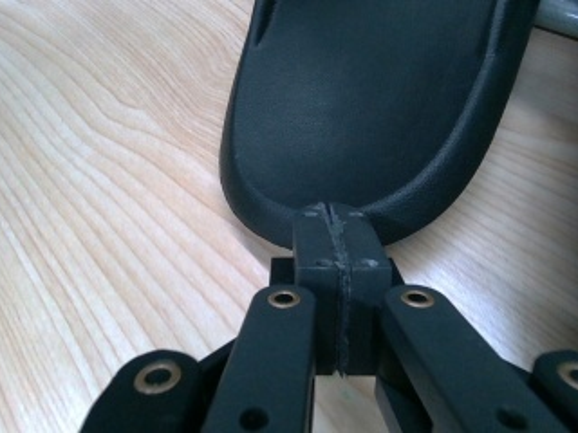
1. Which of these is closer to the viewer: pixel 531,80 or the black slipper near 374,109?
The black slipper near 374,109.
2. Of pixel 194,316 and pixel 416,132, which has the smaller depth?
Pixel 416,132.
3. Pixel 221,338 or pixel 199,91, which one's closer?
Pixel 221,338.
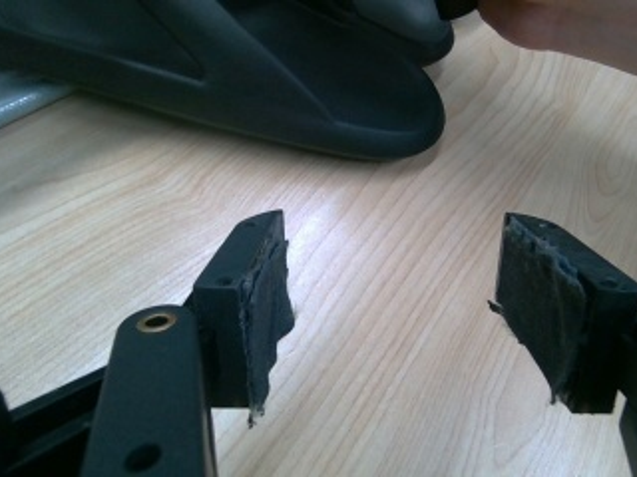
4. Which of these is closer to the viewer: pixel 548,255 or pixel 76,50?
Pixel 548,255.
5. Of pixel 225,104 and pixel 622,259, which has the smaller depth?
Pixel 225,104.
6. Pixel 470,34 or the desk near 407,247, which one's closer?
The desk near 407,247.
